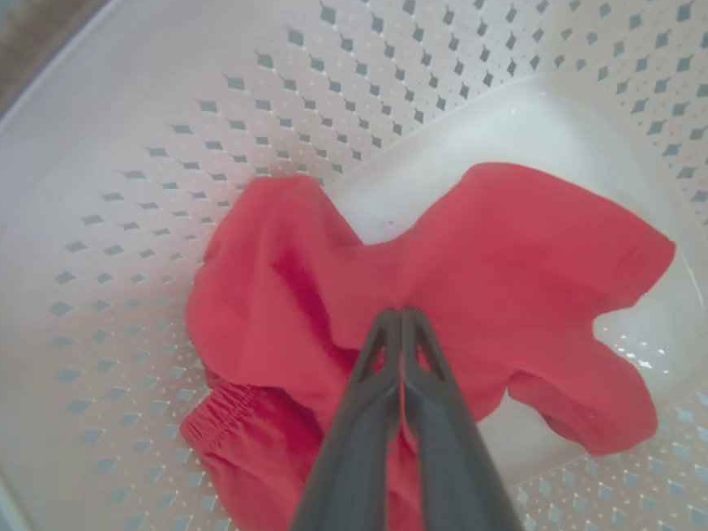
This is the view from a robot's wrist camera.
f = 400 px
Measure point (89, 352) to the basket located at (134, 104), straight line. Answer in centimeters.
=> 12.0 cm.
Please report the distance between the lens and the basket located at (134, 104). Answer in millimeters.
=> 170 mm.
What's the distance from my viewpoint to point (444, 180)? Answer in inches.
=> 9.4 in.
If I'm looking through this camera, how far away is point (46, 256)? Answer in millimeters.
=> 192 mm.
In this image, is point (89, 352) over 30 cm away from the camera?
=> No.
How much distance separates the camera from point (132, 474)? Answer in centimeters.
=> 19.2 cm.
